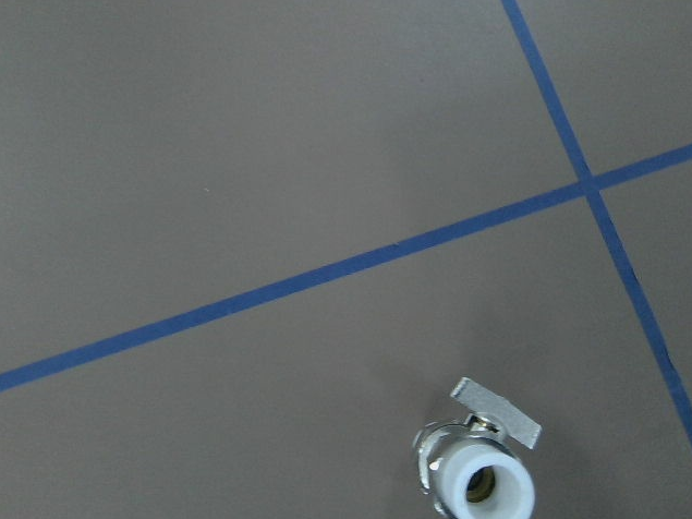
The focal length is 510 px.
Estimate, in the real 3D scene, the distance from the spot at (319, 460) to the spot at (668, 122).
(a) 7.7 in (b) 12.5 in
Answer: b
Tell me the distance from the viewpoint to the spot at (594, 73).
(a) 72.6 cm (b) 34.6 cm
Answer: b
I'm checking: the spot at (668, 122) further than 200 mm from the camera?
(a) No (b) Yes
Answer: b
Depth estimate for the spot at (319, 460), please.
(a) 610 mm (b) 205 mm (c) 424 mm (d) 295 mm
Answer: d
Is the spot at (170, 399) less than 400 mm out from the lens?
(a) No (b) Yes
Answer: b
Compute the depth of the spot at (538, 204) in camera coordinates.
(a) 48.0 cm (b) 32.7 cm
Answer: b
